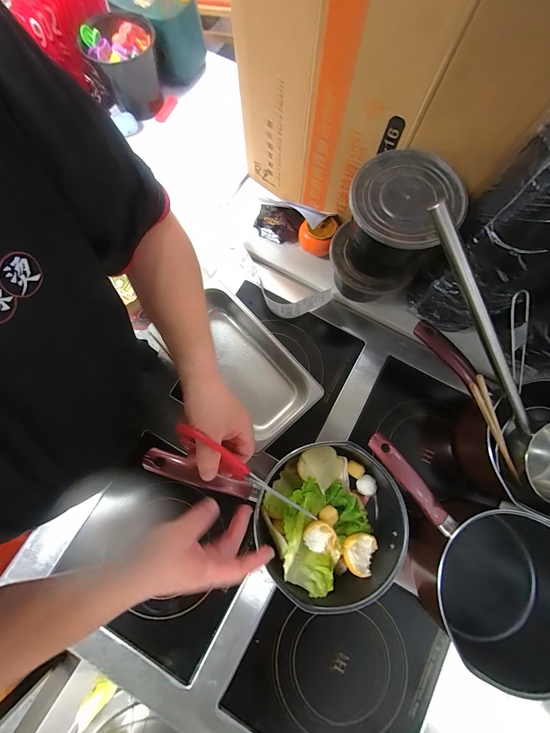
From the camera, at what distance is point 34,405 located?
49.9 cm

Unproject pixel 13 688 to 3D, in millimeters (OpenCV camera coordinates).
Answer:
(-610, 752, 661)

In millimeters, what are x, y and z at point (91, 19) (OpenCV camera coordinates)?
(-461, -873, 713)

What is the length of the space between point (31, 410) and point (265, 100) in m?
0.687

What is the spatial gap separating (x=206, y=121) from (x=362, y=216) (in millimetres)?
965

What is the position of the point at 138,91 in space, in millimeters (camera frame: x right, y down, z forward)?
(-346, -698, 718)

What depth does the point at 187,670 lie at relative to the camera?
47.8cm

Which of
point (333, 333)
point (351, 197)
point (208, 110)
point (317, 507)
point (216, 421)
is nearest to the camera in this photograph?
point (216, 421)

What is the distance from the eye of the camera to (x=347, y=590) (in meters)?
0.473

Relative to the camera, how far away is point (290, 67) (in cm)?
42.4

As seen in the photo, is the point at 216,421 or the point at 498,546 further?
the point at 498,546

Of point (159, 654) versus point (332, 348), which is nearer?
point (159, 654)

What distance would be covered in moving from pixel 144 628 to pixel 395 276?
0.781 metres

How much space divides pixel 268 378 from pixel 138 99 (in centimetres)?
79.6

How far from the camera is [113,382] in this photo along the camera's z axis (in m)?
0.563

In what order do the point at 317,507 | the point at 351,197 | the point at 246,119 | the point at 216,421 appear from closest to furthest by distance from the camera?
the point at 216,421 < the point at 351,197 < the point at 317,507 < the point at 246,119

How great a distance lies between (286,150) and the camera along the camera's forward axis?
0.562 m

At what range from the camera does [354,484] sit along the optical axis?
21.13 inches

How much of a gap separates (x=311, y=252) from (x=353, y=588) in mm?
656

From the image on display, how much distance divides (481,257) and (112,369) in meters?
0.663

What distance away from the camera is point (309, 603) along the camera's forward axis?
415 mm

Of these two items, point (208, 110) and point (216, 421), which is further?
point (208, 110)

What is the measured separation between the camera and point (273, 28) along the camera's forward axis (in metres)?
0.402
